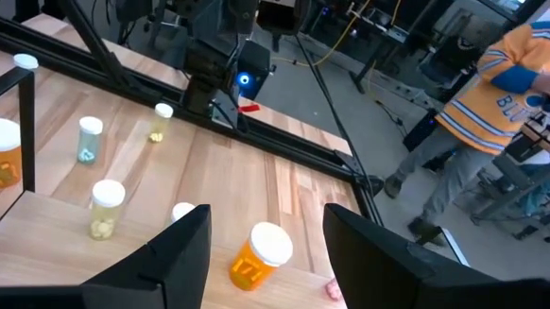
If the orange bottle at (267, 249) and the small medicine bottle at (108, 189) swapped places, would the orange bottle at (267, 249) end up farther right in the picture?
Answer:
no
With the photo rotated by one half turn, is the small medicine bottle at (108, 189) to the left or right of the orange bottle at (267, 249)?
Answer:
right
